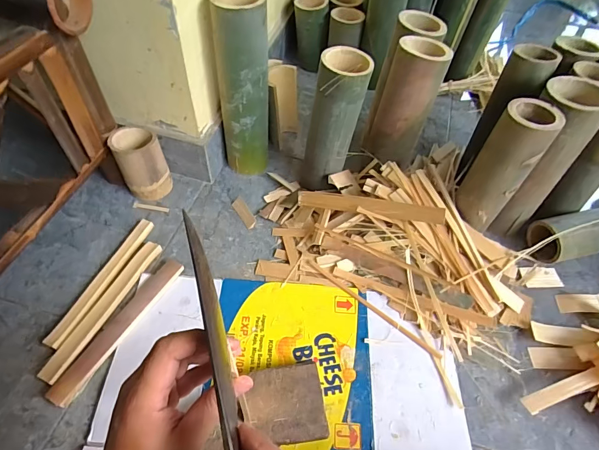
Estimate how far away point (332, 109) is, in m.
0.656
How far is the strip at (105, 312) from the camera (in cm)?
63.3
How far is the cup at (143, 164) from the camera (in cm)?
74.8
